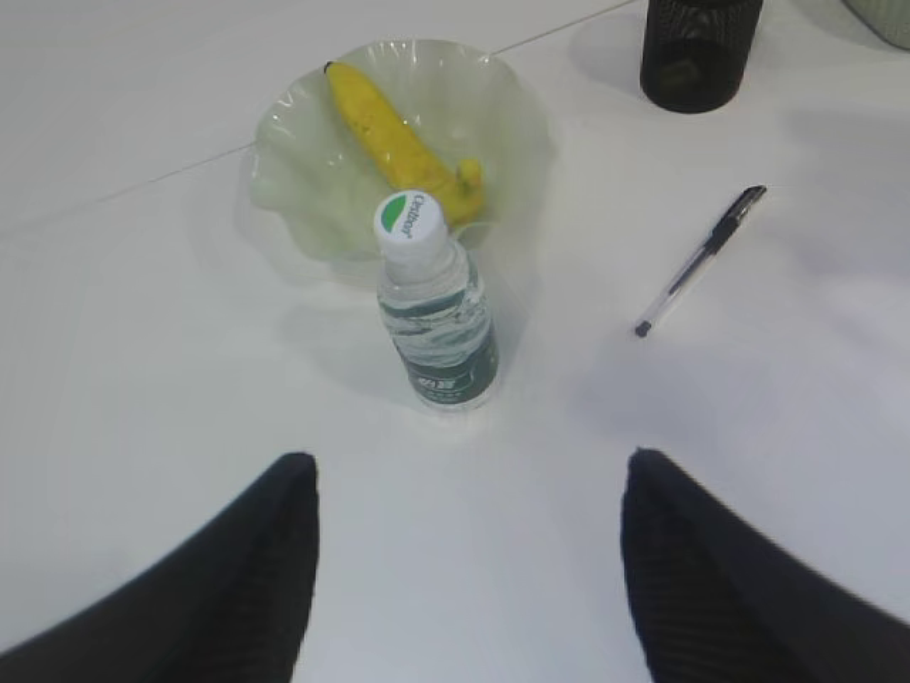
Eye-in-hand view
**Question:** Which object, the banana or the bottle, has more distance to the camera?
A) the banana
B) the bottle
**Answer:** A

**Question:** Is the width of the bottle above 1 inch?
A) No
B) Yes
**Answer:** B

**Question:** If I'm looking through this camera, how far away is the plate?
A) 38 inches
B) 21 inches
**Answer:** B

